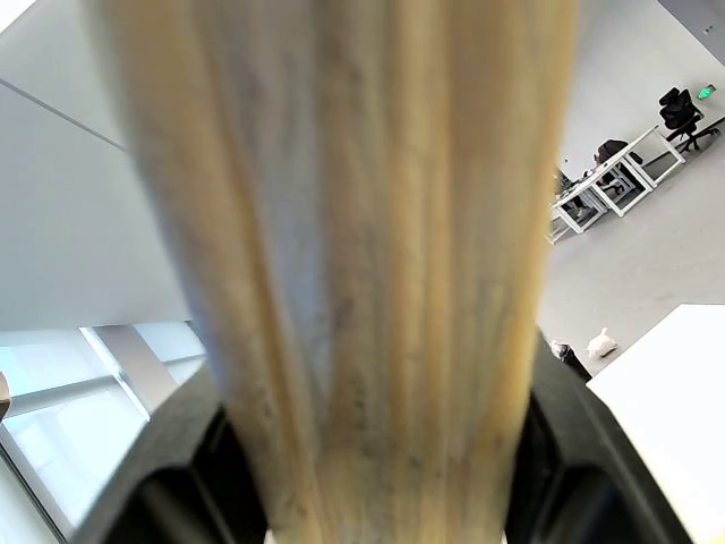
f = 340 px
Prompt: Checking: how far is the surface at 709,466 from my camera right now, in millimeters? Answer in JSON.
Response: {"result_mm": 382}

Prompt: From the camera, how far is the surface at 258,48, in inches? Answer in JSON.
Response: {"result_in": 1.5}

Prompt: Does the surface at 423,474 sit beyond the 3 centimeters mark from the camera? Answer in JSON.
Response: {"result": true}

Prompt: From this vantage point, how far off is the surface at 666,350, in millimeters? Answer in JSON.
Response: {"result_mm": 614}

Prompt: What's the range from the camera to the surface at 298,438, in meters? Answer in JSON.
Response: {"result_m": 0.058}

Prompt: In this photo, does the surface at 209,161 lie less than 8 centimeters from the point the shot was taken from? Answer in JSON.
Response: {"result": true}

